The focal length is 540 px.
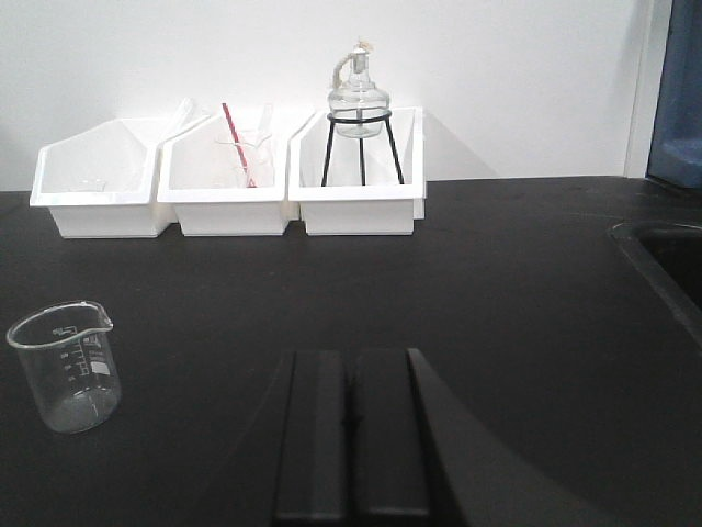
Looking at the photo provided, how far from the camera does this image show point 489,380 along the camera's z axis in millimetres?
404

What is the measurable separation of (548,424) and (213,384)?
242 mm

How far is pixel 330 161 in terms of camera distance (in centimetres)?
74.9

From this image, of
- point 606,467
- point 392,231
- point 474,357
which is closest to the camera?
point 606,467

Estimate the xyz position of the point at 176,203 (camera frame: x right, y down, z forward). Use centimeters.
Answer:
(-20.6, -5.0, 64.6)

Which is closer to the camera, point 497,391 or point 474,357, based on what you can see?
point 497,391

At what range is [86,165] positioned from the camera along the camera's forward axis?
0.755 m

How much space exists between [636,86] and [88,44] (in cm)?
78.5

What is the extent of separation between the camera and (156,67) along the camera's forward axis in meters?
0.805

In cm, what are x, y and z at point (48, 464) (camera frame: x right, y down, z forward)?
(-19.4, 14.1, 35.4)

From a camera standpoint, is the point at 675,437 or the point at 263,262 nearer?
the point at 675,437

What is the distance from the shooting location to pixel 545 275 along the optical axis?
1.793 ft

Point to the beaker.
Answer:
(64, 367)

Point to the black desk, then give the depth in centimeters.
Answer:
(527,328), 46.3 centimeters

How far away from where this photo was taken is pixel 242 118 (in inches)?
31.88

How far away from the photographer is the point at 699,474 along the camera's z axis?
1.036 feet

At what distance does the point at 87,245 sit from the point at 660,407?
0.623 meters

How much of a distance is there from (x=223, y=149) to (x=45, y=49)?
0.312 metres

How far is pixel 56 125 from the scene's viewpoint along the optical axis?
861mm
